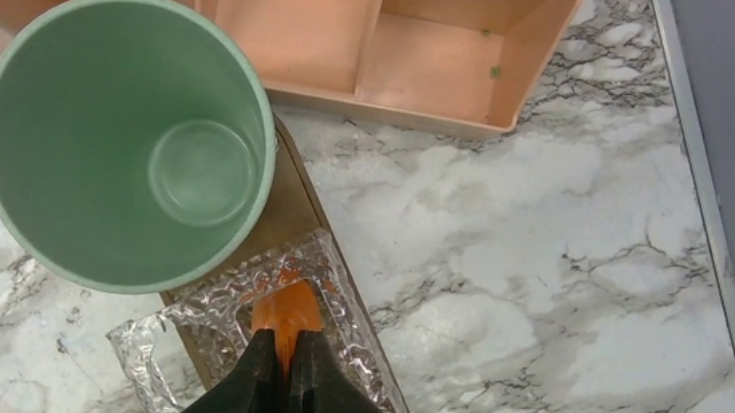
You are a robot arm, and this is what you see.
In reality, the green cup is 8.6 centimetres wide.
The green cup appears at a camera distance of 24.4 centimetres.
